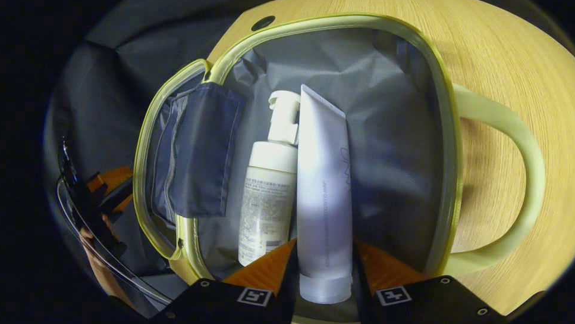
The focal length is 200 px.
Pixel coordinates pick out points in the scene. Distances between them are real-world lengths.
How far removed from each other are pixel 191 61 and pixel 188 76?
0.130 metres

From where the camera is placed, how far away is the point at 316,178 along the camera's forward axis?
0.119 meters

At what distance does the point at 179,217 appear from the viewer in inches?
6.87

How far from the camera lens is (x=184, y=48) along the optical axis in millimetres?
280

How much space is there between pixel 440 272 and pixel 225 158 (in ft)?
0.751

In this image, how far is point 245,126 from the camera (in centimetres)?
21.6

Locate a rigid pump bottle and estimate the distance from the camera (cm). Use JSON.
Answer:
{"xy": [269, 190], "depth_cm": 14.3}

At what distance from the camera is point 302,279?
10.5 cm

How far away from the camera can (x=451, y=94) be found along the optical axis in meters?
0.072

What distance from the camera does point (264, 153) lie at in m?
0.147

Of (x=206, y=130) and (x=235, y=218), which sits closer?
(x=206, y=130)

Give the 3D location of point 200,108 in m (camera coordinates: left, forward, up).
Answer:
(0.091, 0.172, 0.060)

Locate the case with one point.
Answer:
(445, 136)

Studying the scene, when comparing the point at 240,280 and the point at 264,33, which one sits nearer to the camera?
the point at 240,280

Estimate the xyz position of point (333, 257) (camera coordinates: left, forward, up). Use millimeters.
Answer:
(-26, 102, -68)

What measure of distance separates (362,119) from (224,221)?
199 millimetres

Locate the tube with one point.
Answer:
(325, 202)

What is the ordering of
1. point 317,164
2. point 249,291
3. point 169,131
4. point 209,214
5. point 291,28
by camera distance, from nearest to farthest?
point 249,291
point 317,164
point 291,28
point 209,214
point 169,131

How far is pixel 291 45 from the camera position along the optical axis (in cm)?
17.1

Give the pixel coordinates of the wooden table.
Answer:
(510, 71)

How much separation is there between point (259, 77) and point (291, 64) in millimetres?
43
